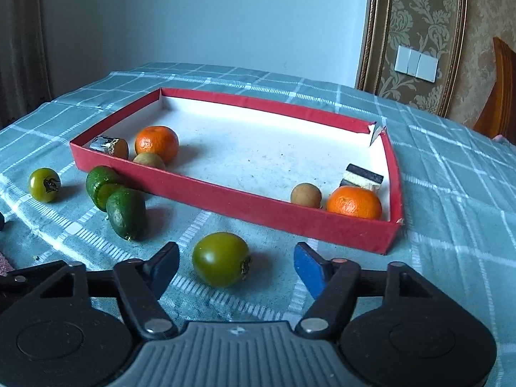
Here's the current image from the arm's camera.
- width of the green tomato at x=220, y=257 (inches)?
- 1.4 inches
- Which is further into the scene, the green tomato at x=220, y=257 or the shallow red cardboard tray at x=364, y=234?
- the shallow red cardboard tray
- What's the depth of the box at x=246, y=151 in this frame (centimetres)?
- 29.5 centimetres
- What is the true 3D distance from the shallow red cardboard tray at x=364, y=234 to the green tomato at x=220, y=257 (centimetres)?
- 10.6 centimetres
